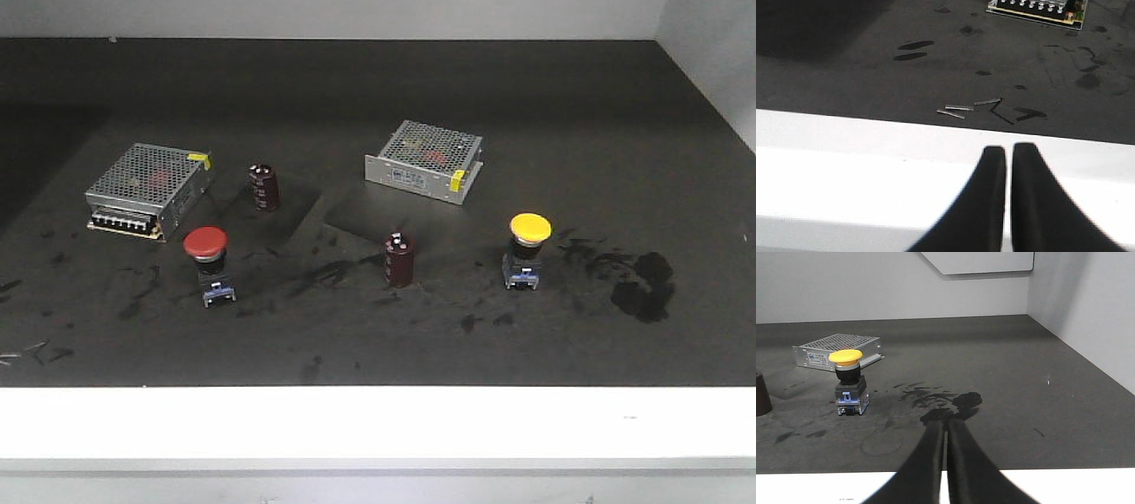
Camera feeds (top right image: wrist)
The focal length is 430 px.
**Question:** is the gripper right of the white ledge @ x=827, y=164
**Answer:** Yes.

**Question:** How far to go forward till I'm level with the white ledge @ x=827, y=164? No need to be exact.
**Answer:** Something like 7 centimetres.

